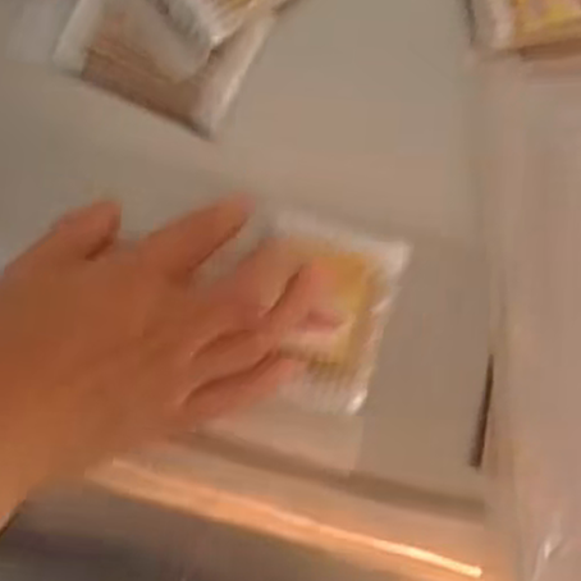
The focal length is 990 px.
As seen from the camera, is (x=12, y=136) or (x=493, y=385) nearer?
(x=493, y=385)

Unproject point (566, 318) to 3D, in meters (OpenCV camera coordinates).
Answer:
(0.116, 0.011, 0.422)

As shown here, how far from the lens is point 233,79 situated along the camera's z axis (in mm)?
403

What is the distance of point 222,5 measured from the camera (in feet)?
1.274

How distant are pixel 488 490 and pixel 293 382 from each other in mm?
99

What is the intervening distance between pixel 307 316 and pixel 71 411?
0.341 ft

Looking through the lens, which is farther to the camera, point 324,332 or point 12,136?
point 12,136

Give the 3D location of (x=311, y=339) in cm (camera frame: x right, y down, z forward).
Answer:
(0.8, 1.9, 39.8)

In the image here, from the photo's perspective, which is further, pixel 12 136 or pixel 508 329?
pixel 12 136

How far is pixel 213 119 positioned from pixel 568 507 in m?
0.219

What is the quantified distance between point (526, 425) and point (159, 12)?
22.8 centimetres

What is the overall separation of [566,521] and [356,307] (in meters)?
0.126

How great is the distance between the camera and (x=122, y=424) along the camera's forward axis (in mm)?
360

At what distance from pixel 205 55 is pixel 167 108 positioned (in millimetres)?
28

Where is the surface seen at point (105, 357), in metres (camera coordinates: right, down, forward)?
(-0.065, 0.023, 0.348)

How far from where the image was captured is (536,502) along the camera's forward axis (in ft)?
1.381

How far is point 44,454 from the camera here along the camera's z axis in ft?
1.102

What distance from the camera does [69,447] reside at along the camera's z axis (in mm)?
346

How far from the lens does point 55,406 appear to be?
335 mm

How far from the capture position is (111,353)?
349 millimetres

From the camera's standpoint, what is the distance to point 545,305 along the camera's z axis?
0.422 metres
